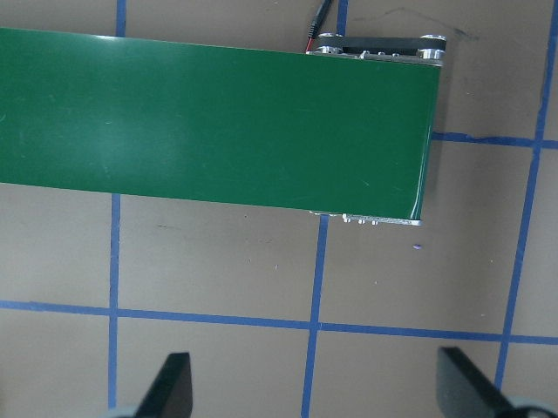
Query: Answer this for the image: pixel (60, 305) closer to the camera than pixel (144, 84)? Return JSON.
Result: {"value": false}
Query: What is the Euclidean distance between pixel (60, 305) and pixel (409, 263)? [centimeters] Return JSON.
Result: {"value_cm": 42.5}
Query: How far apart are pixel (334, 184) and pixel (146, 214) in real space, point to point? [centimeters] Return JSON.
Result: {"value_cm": 22.6}
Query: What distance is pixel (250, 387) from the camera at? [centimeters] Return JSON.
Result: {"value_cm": 50.7}
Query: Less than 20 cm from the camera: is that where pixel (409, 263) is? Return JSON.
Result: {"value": false}
